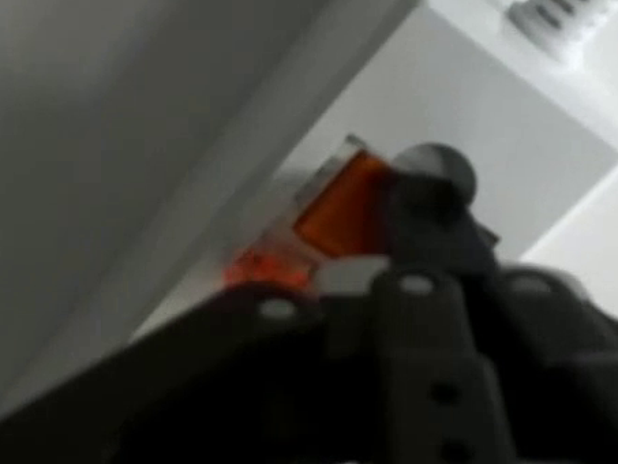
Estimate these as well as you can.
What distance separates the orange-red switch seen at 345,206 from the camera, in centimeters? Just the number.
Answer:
16.9
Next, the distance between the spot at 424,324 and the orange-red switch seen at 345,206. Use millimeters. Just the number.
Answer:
51
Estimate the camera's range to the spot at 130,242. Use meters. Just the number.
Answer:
0.217
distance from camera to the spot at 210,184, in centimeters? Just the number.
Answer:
19.4
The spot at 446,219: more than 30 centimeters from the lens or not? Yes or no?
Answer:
No.
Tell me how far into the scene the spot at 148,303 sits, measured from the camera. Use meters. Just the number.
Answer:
0.191
